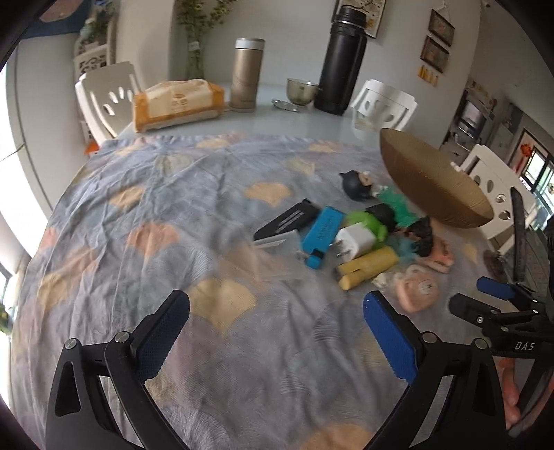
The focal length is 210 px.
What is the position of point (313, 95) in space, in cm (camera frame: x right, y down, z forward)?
(12.3, -43.7, 57.8)

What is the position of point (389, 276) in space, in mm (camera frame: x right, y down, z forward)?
(108, 42, 179)

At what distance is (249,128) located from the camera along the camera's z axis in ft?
1.252

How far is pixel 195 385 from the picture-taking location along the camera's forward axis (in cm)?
10.4

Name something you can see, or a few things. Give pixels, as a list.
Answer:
- clear plastic box (277, 256)

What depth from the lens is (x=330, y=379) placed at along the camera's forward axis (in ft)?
0.399

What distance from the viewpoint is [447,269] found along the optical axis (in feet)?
0.656

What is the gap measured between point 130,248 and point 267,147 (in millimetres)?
255

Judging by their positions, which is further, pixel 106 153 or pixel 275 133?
pixel 275 133

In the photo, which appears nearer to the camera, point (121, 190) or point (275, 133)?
point (121, 190)

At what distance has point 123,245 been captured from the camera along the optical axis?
165mm

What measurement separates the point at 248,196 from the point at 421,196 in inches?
9.14

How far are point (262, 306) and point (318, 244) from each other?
76 millimetres

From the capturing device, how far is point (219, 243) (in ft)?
0.618

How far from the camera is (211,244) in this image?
0.606 feet

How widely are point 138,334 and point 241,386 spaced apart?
0.271 feet

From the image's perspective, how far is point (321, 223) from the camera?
0.212m

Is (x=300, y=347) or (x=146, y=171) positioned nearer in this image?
(x=300, y=347)
